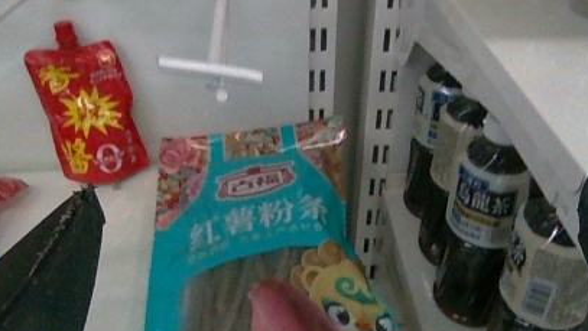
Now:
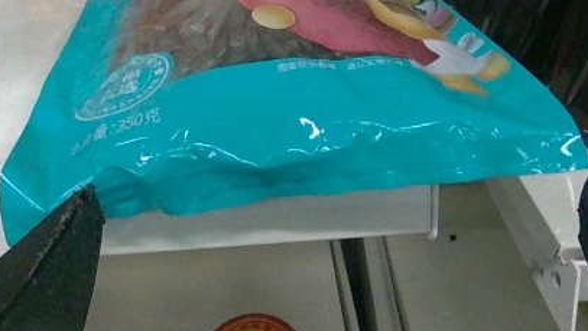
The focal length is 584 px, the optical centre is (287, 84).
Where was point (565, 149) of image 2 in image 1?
out of view
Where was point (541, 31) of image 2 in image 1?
[477, 297]
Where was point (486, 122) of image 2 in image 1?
out of view
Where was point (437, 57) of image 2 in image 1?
out of view
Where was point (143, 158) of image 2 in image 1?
out of view
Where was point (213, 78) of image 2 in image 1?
out of view
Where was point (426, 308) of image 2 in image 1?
out of view
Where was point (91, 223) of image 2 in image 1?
on the gripper
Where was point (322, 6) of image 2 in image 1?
out of view
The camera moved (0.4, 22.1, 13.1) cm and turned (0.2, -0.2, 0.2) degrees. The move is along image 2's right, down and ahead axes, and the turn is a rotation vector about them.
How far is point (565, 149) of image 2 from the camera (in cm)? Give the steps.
Same point in image 1: out of view, so can't triangulate
Depth ≈ 20.1 cm
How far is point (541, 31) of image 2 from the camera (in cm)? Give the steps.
Same point in image 1: (477, 297)
Lens distortion: small
With the camera's turn undone = (477, 297) rotated by (-0.2, 0.2, -0.2) degrees = (480, 299)
Shift in y = 299 − 31 = 268 px
Pixels from centre = 299 − 84 = 215 px
Depth = (focal length × move down − pixels from centre × move ahead) / shift = (584 × 22.1 − 215 × 13.1) / 268 = (12906.4 − 2816.5) / 268 = 10089.9 / 268 = 37.6 cm
